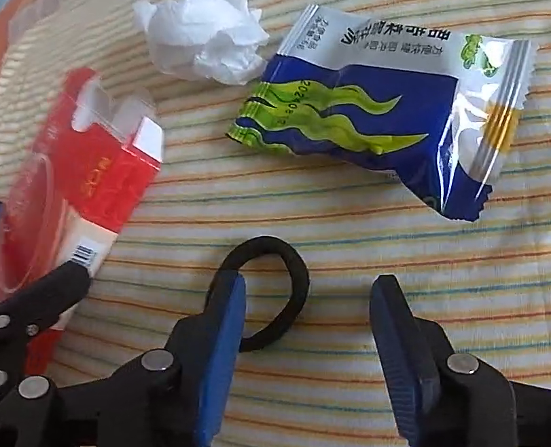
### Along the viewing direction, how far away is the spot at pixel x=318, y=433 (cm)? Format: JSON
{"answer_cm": 12.3}

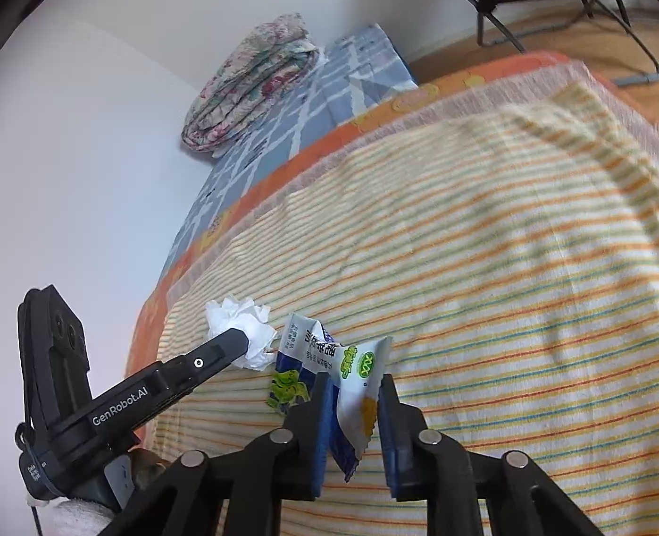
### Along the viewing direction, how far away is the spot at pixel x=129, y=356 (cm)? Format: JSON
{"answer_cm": 74.7}

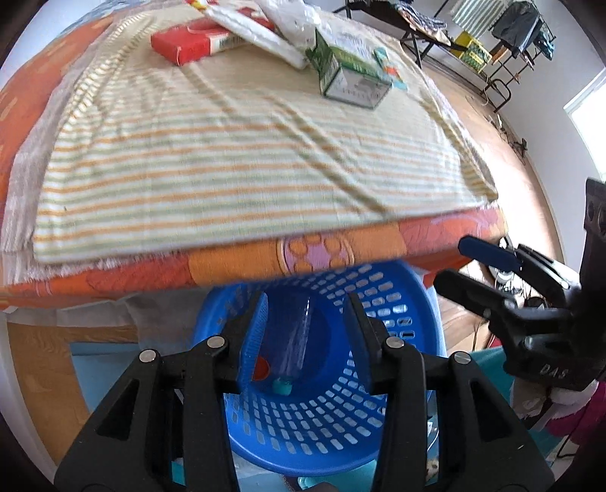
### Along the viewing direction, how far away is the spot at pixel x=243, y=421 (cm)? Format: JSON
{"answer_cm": 18.1}

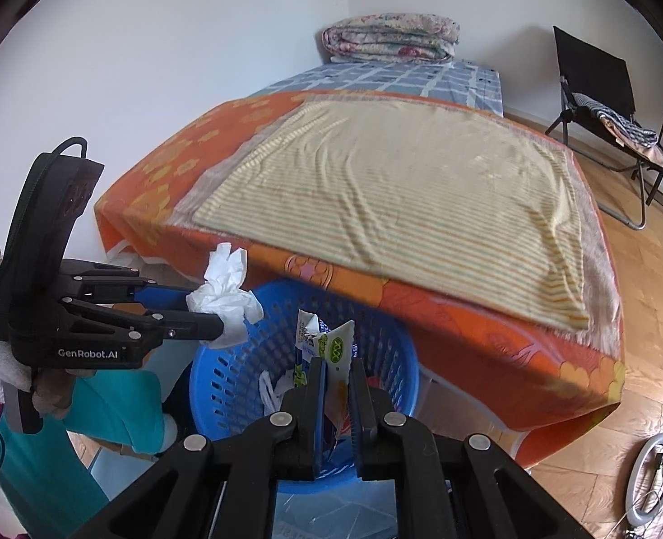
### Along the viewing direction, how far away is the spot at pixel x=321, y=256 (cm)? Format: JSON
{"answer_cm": 29.1}

